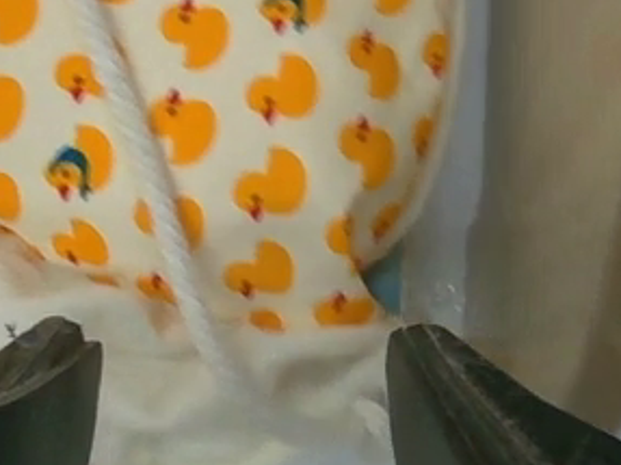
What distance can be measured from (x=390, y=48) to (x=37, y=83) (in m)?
0.081

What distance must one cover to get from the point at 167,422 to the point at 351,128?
7.8cm

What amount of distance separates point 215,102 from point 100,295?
0.052m

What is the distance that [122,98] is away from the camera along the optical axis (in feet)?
0.672

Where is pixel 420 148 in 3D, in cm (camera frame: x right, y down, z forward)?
(2.6, -2.0, 22.9)

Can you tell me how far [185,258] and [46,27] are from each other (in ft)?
0.199

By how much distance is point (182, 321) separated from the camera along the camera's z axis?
0.709 feet

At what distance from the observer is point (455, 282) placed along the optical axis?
359mm

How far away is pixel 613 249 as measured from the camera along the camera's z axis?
0.140 meters

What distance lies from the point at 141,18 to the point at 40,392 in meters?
0.120

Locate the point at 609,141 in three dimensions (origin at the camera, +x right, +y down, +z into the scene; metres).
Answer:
(0.044, -0.013, 0.142)

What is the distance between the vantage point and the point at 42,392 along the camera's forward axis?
111mm

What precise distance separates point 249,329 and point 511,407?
4.76 inches

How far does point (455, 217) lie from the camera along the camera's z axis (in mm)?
362

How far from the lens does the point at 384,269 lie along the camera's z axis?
24.9 centimetres

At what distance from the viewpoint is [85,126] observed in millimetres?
207

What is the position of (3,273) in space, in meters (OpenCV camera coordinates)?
(-0.071, 0.010, 0.213)

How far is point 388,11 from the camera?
22.3 centimetres
